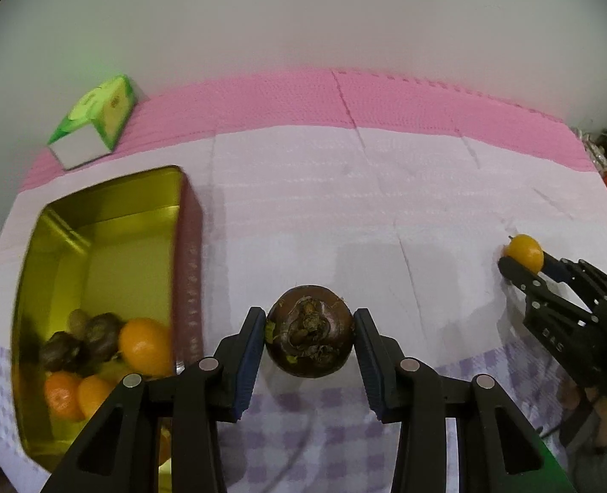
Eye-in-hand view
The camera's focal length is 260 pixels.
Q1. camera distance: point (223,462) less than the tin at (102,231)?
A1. Yes.

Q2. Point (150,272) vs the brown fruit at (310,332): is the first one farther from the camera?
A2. Yes.

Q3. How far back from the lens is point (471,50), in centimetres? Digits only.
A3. 27.1

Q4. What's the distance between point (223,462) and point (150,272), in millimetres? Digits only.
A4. 150

